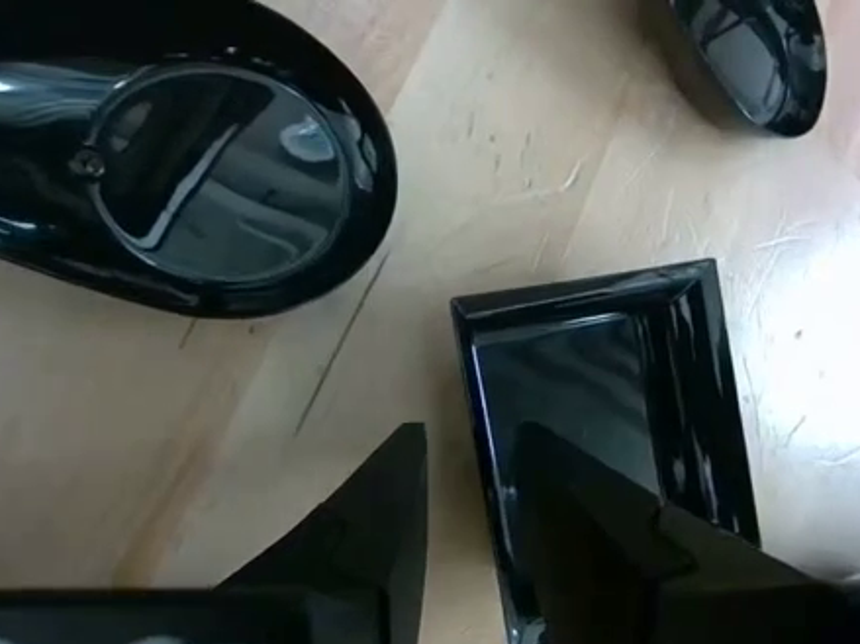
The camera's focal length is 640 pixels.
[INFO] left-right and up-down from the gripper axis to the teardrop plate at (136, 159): Left 5.1 cm, up 4.9 cm
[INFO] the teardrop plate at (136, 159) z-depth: 8.9 cm
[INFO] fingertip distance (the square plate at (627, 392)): 4.3 cm
